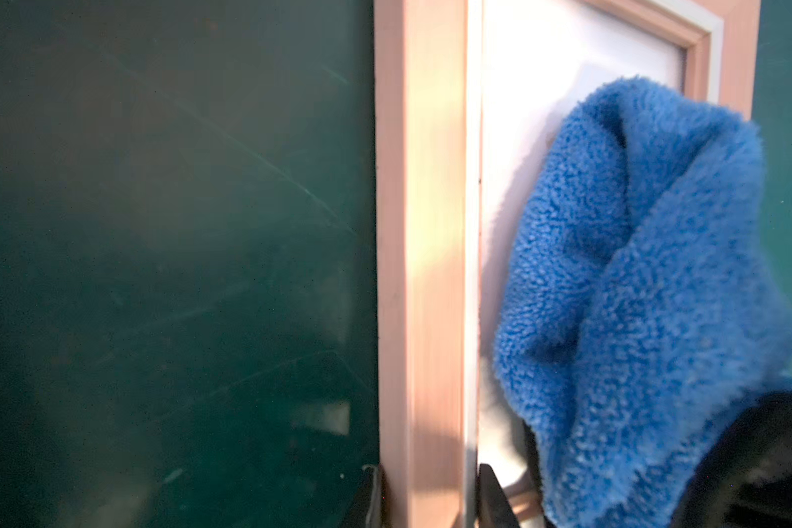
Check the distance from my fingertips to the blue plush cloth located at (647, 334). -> 6.4 cm
